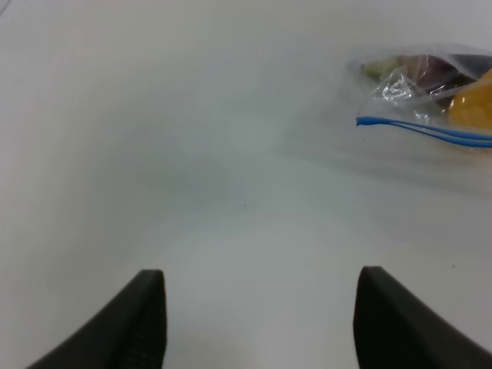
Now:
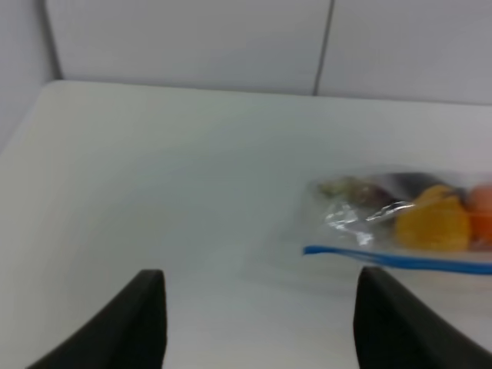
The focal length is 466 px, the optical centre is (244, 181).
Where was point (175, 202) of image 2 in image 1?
[206, 63]
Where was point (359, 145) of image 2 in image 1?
[415, 24]
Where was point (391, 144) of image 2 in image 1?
[451, 27]
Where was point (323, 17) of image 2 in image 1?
out of view
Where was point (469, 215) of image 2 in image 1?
out of view
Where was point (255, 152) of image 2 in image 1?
[297, 20]
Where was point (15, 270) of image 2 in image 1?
[31, 111]
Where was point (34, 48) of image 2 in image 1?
out of view
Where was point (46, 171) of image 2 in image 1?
[66, 15]
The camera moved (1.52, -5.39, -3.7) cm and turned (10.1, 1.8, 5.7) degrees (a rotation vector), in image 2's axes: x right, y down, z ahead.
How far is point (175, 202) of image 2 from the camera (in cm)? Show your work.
In image 1: (206, 63)
Lens distortion: small
With the camera's turn undone = (206, 63) rotated by (-10.1, -1.8, -5.7) degrees = (185, 152)
Disparity in y = 152 − 202 = -50 px
Pixels from centre = 152 − 181 = -29 px
Depth = (focal length × move down − pixels from centre × move ahead) ÷ disparity = (466 × (-5.39) − (-29) × (-3.7)) ÷ (-50) = (-2511.74 − 107.3) ÷ (-50) = -2619.04 ÷ (-50) = 52.4 cm
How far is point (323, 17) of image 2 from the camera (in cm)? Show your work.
In image 1: out of view, so can't triangulate
Estimated depth ≈ 64.4 cm
